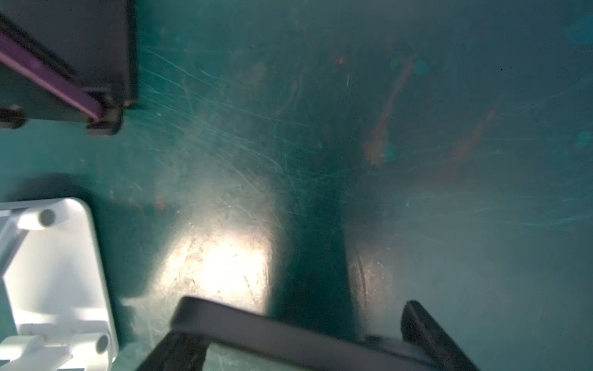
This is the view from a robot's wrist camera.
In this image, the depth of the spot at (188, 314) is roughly 7.9 centimeters.
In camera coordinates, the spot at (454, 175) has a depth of 15.0 centimeters.
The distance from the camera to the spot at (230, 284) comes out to 17.1 centimeters.
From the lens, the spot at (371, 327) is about 17.2 centimeters away.
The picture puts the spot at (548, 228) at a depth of 15.4 centimeters.
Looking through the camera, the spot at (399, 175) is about 15.1 centimeters away.
